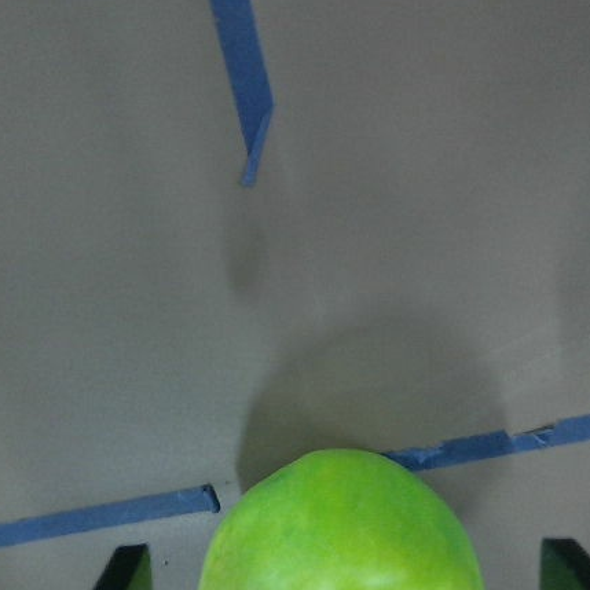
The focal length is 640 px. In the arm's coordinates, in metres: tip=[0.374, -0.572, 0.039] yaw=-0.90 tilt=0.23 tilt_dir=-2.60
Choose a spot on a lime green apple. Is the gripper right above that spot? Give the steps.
Lime green apple: at (341, 559)
Going straight down, the gripper lands at: (341, 556)
Gap right in the image ≈ 0.000 m
Gap up in the image ≈ 0.004 m
Image right, in the arm's axes = (cos(yaw), sin(yaw)) = (cos(-0.90), sin(-0.90)) = (0.622, -0.783)
Image up, in the arm's axes = (-sin(yaw), cos(yaw)) = (0.783, 0.622)
Move = gap right · image right + gap up · image up = 0.000 · (0.622, -0.783) + 0.004 · (0.783, 0.622) = (0.003, 0.002) m
New position = tip + move = (0.374, -0.572) + (0.003, 0.002) = (0.377, -0.570) m
Distance to move = √(0.003² + 0.002²) = 0.004 m
Lined up (within 0.02 m)? 0.004 < 0.02, so yes
